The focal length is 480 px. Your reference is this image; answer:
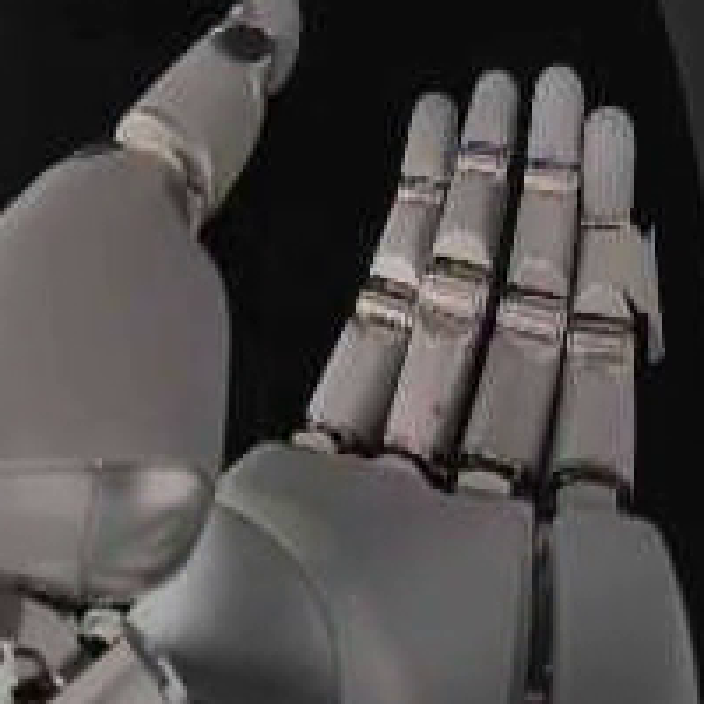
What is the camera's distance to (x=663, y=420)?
1.566 feet

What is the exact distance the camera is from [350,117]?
1.923 ft

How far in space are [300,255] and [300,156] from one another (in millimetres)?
104

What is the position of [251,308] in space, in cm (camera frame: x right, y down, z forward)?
(-12.4, -4.2, 60.1)

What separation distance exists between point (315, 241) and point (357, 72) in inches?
7.41

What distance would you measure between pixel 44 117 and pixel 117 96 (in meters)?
0.17

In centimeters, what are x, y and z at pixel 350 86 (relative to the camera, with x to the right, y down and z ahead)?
(0.2, -27.2, 58.7)

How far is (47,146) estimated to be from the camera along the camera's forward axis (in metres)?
0.69

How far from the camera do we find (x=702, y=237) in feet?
1.58

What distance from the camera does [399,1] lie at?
0.58 metres

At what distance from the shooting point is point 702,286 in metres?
0.48

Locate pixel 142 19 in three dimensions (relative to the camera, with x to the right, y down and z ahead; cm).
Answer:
(-34.3, -42.7, 66.3)

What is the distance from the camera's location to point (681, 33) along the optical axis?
26.5cm

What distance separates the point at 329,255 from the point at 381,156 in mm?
117

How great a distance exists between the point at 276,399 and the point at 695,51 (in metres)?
0.50

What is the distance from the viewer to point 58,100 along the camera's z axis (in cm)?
69.4

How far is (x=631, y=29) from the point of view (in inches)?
20.35
